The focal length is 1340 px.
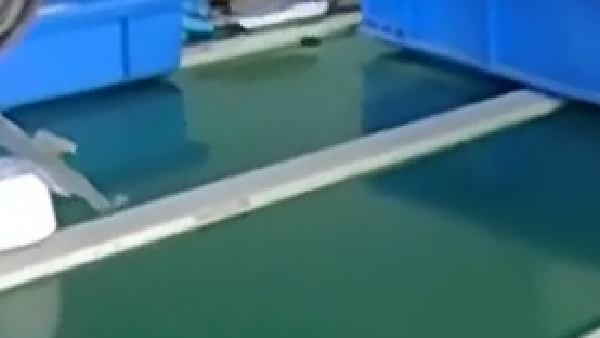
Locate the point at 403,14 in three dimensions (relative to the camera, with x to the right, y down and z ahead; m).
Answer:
(0.099, -0.148, 1.273)

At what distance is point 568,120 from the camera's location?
1.131m

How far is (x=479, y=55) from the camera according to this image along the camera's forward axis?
1.203 m

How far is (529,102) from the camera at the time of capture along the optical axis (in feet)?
3.705

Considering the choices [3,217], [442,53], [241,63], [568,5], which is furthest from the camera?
[241,63]

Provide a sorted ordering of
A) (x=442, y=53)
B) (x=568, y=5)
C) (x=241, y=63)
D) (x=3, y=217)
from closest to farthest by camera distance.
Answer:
(x=3, y=217) < (x=568, y=5) < (x=442, y=53) < (x=241, y=63)

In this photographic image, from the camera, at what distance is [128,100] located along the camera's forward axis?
4.180 ft

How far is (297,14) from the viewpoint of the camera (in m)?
1.468

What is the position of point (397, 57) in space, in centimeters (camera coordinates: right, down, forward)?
(9.5, -10.8, 130.0)

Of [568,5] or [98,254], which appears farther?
[568,5]

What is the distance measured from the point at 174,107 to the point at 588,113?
408 millimetres

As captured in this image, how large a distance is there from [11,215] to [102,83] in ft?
1.164

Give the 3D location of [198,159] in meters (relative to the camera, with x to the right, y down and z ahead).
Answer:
(-0.094, -0.009, 1.261)

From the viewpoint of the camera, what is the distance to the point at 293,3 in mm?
1517

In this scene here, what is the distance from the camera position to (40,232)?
34.61 inches

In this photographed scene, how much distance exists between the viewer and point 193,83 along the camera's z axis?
132.5cm

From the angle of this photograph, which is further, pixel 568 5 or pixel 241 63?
pixel 241 63

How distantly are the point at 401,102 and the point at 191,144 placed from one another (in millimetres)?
220

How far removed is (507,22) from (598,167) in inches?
5.91

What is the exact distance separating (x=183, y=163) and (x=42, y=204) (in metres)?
0.376

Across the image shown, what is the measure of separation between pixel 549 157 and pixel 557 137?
21 millimetres

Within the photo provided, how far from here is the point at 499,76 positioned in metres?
1.197

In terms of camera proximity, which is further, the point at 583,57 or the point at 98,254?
the point at 583,57
